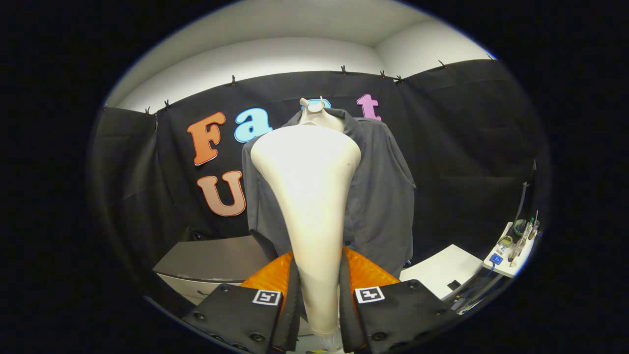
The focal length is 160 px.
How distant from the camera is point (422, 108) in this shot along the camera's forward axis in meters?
1.042

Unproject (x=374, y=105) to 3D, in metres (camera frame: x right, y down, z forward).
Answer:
(0.466, -0.721, 1.140)

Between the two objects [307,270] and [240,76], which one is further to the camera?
[240,76]

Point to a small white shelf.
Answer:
(505, 267)

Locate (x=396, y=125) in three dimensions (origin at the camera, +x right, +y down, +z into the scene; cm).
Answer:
(68.8, -55.8, 121.0)

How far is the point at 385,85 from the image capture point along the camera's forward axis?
3.833 feet

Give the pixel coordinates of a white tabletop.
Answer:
(445, 270)

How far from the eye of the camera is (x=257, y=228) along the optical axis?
326 millimetres

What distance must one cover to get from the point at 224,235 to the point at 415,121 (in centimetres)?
194.3

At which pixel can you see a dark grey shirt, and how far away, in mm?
(383, 196), 386 mm

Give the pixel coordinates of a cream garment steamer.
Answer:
[308,177]

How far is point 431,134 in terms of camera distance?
102.8cm

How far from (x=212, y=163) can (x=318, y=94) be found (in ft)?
3.049

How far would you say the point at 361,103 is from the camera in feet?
3.629

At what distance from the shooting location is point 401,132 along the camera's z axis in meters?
1.227

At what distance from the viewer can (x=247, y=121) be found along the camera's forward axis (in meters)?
0.887

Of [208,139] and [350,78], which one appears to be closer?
[208,139]

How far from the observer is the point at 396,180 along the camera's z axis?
0.385 meters

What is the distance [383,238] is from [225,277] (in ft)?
1.645

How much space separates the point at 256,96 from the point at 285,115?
0.274 metres

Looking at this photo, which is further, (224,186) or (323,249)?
(224,186)
